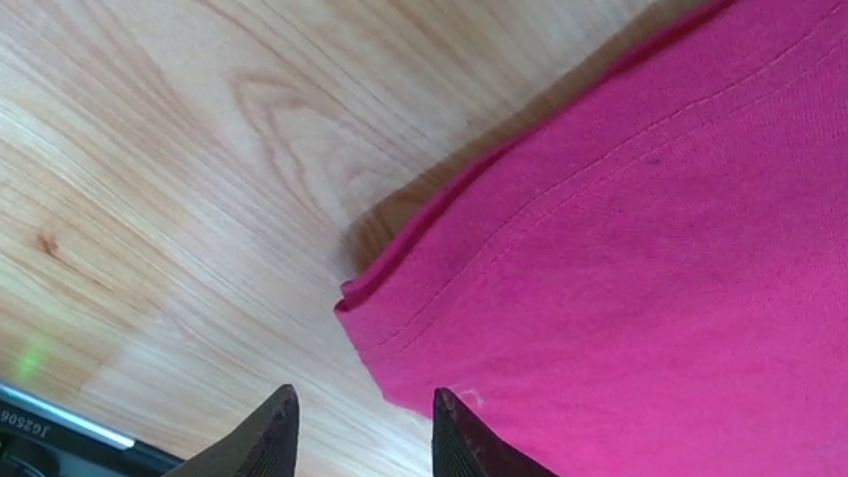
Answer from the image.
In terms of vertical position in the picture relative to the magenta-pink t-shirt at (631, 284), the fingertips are further down.
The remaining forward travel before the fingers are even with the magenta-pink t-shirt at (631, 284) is 2.8 cm.
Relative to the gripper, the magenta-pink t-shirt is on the right.
